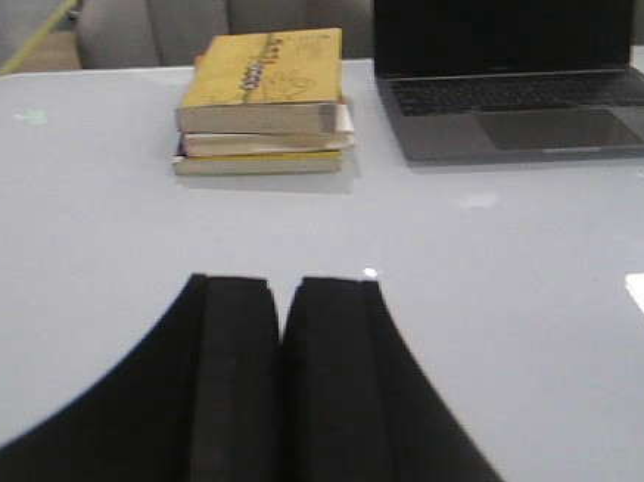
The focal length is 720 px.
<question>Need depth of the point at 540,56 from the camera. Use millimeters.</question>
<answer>843</answer>
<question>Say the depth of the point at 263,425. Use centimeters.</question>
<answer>8</answer>
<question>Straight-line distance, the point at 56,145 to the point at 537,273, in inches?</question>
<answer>19</answer>
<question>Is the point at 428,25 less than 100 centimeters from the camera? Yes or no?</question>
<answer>Yes.</answer>
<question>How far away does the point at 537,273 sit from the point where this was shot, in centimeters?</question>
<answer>53</answer>
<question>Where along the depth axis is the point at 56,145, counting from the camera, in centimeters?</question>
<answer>72</answer>
